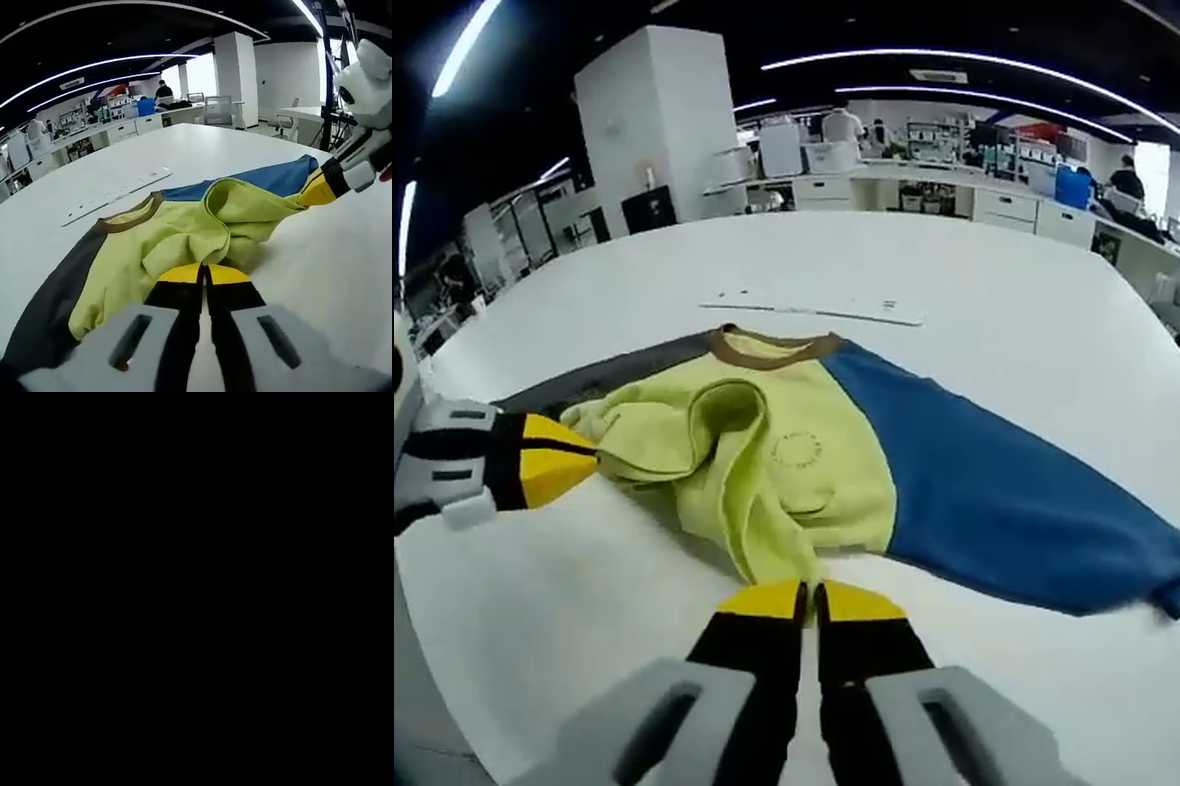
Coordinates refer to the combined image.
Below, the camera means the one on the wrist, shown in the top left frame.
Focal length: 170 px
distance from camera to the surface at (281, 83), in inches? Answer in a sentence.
From the viewpoint of this photo, the surface at (281, 83) is 138.8 inches away.
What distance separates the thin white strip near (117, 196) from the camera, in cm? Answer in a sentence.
Seen from the camera, the thin white strip near (117, 196) lies at a depth of 35.2 centimeters.
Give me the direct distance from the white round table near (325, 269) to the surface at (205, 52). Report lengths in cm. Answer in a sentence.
The actual distance between the white round table near (325, 269) and the surface at (205, 52) is close to 643.8 centimeters.
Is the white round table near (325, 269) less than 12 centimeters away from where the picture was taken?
no
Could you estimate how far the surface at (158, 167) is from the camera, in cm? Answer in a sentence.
The depth of the surface at (158, 167) is 45.8 centimeters.
